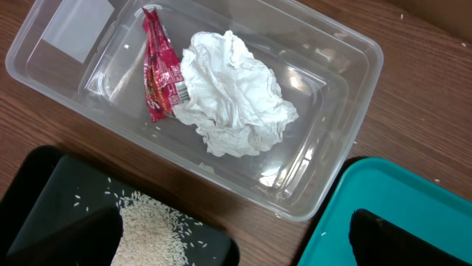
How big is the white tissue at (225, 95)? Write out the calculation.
Actual size ≈ 16.4 cm
Edge pixels: (183, 49), (271, 146)
Size in pixels = √((271 − 183)² + (146 − 49)²) = 131 px
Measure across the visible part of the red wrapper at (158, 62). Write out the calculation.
Actual size ≈ 4.3 cm
Edge pixels: (144, 66), (178, 57)
Size in pixels = √((178 − 144)² + (66 − 57)²) = 35 px
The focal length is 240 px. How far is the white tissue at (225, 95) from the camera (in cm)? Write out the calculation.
Distance from the camera = focal length × actual size ÷ size in pixels = 240 × 16.4 ÷ 131 = 30.0 cm
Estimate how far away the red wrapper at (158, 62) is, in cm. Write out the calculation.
Distance from the camera = focal length × actual size ÷ size in pixels = 240 × 4.3 ÷ 35 = 29.5 cm
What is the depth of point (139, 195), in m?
0.305
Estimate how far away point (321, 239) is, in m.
0.307
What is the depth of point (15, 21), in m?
0.334
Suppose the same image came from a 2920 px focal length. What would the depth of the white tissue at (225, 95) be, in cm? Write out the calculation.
Distance from the camera = focal length × actual size ÷ size in pixels = 2920 × 16.4 ÷ 131 = 365.6 cm
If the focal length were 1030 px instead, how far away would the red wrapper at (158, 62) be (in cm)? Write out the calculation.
Distance from the camera = focal length × actual size ÷ size in pixels = 1030 × 4.3 ÷ 35 = 126.5 cm
